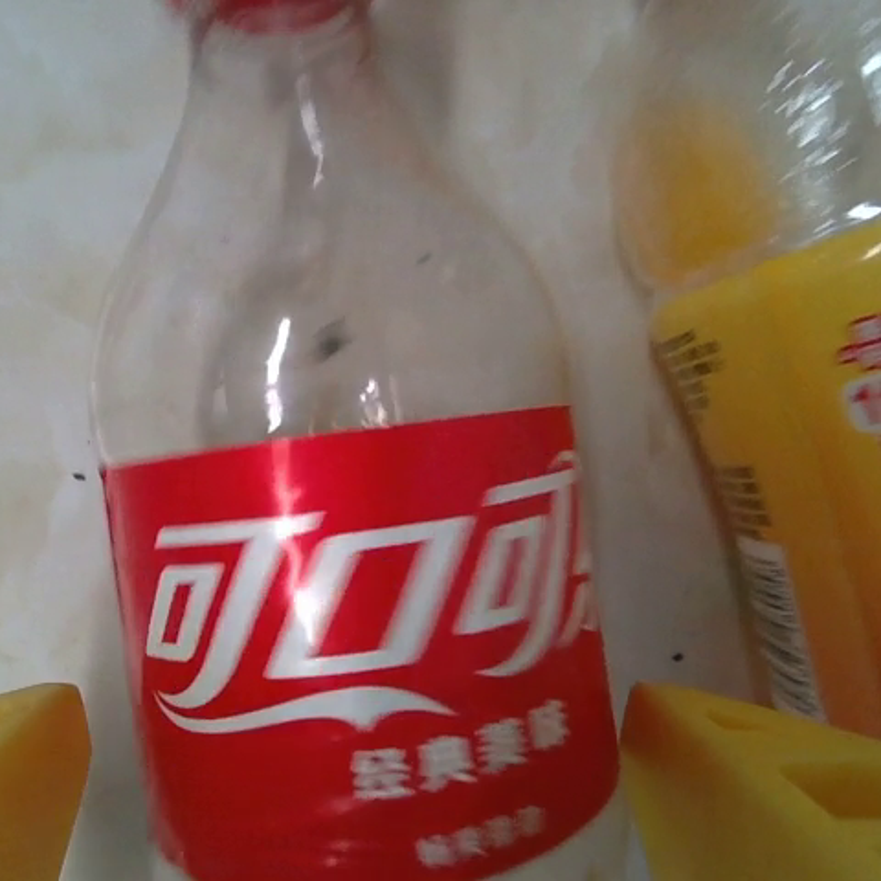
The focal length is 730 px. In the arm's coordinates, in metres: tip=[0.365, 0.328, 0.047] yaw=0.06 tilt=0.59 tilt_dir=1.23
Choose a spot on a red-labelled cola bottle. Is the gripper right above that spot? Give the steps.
Red-labelled cola bottle: pixel (353, 606)
Spot straight below the gripper: (357, 721)
Gap right in the picture ≈ -0.008 m
Gap up in the picture ≈ 0.018 m
Picture right, in the arm's axes = (cos(yaw), sin(yaw)) = (cos(0.06), sin(0.06)) = (0.998, 0.060)
Picture up, in the arm's axes = (-sin(yaw), cos(yaw)) = (-0.060, 0.998)
Move = gap right · picture right + gap up · picture up = -0.008 · (0.998, 0.060) + 0.018 · (-0.060, 0.998) = (-0.009, 0.017) m
New position = tip + move = (0.365, 0.328) + (-0.009, 0.017) = (0.356, 0.345) m
Length of the move = √((-0.009)² + 0.017²) = 0.019 m
Lined up (within 0.02 m)? 0.019 < 0.02, so yes
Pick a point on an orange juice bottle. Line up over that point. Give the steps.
Orange juice bottle: pixel (821, 496)
Spot straight below the gripper: (357, 721)
Gap right in the picture ≈ 0.069 m
Gap up in the picture ≈ 0.029 m
Picture right, in the arm's axes = (cos(yaw), sin(yaw)) = (cos(0.06), sin(0.06)) = (0.998, 0.060)
Picture up, in the arm's axes = (-sin(yaw), cos(yaw)) = (-0.060, 0.998)
Move = gap right · picture right + gap up · picture up = 0.069 · (0.998, 0.060) + 0.029 · (-0.060, 0.998) = (0.067, 0.033) m
New position = tip + move = (0.365, 0.328) + (0.067, 0.033) = (0.432, 0.361) m
Length of the move = √(0.067² + 0.033²) = 0.075 m
Already lined up (within 0.02 m)? 0.075 ≥ 0.02, so no
